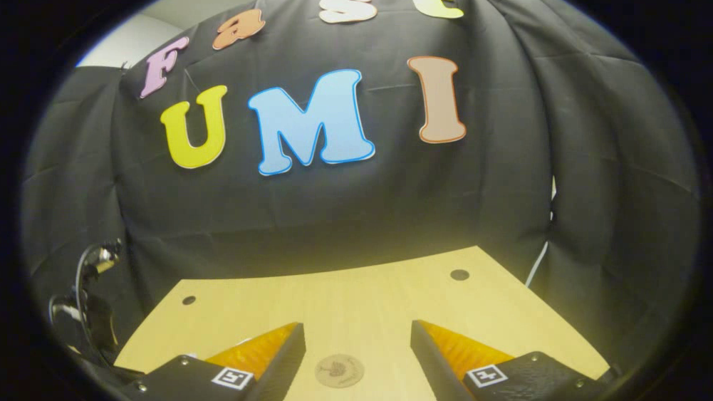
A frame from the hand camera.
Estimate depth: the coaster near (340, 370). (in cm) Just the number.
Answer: 28.8
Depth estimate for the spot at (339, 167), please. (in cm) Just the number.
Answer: 59.9
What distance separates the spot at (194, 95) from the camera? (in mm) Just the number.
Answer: 559
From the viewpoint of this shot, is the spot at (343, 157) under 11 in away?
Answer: nope
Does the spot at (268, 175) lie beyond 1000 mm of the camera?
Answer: nope
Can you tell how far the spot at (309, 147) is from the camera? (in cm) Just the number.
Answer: 58.9
